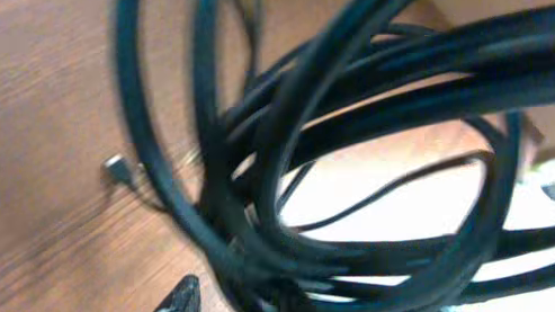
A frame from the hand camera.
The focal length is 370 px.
**Give me the depth of the point at (172, 117). [cm]**
44.2

**Can you tell how far the point at (23, 32) is from the camera (cm)?**
39.6

**Which is further off, the point at (70, 101) or the point at (234, 180)?**
point at (70, 101)

**how far is the point at (70, 101) from the point at (441, 210) in real life
[cm]**
54.3

**Give me the depth of the point at (269, 247). [cm]**
10.2

